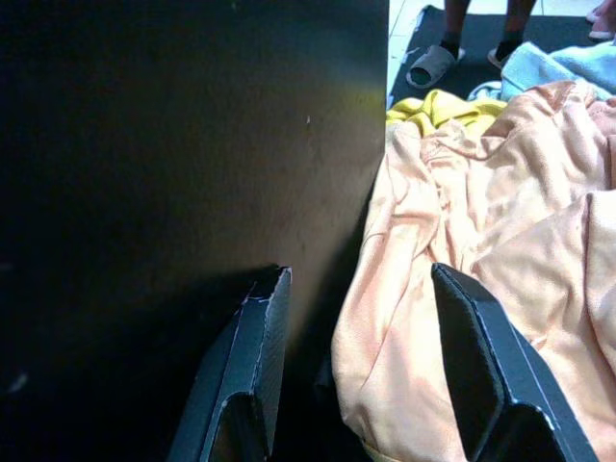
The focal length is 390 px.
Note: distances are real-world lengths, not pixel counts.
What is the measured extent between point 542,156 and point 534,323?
0.385 ft

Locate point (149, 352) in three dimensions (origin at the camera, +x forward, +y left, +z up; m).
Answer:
(0.076, 0.032, -0.024)

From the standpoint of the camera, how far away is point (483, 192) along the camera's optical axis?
266mm

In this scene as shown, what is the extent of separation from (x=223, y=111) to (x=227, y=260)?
0.034 metres

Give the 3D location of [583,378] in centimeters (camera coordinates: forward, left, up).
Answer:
(17.3, -12.0, -6.5)

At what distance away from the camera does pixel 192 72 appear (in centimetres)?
7.1

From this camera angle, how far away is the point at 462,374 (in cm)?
8.4

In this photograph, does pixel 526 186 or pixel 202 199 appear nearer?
pixel 202 199

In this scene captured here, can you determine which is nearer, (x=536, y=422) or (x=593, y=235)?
(x=536, y=422)

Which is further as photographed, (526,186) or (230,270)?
(526,186)

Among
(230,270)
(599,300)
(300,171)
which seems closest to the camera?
(230,270)

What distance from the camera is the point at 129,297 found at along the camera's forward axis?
7.0cm

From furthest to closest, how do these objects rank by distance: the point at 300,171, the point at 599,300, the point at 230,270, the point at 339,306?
the point at 339,306, the point at 599,300, the point at 300,171, the point at 230,270

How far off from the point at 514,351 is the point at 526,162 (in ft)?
0.730

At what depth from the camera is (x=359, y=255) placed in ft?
0.877

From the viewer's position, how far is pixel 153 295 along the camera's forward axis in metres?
0.075

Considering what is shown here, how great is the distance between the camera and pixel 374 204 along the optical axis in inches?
10.78

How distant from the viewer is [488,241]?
24.0cm

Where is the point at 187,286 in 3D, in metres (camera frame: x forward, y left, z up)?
(0.083, 0.026, -0.012)

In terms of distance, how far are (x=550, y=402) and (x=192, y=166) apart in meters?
0.077

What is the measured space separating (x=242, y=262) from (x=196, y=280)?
1.6cm

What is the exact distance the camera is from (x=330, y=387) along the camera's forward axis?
22.4 centimetres

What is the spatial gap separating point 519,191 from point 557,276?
0.072m
